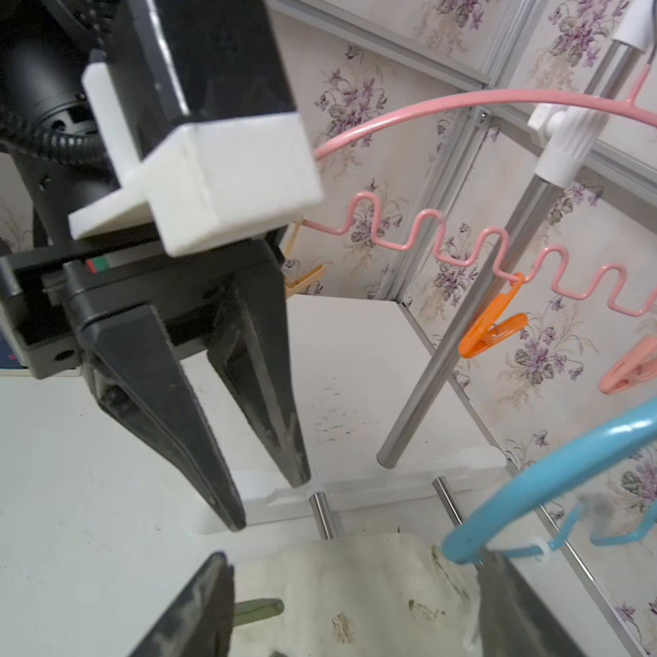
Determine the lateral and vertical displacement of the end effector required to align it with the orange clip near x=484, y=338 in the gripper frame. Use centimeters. Right by 10.8 cm, down by 7.8 cm
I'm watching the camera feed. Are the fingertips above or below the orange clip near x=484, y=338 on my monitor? Below
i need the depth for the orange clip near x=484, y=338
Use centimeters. 35.4 cm
